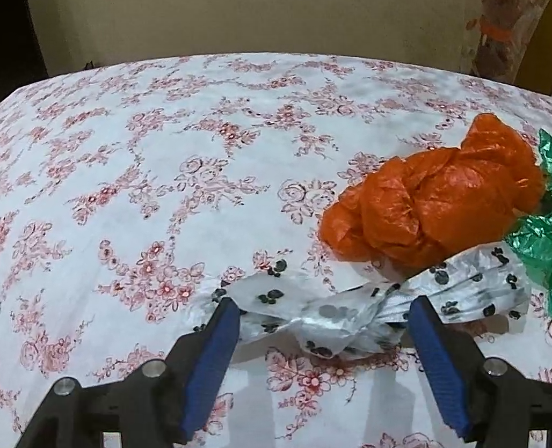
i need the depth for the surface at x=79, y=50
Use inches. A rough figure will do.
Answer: 32in.
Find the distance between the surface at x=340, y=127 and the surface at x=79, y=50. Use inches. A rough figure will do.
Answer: 40in.
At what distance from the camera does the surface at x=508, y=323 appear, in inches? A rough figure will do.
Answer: 5in.
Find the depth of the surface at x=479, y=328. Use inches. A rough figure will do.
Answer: 5in.
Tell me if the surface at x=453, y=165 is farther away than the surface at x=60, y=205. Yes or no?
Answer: No.
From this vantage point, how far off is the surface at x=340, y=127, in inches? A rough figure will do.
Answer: 10in.
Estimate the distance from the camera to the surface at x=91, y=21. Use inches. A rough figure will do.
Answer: 29in.
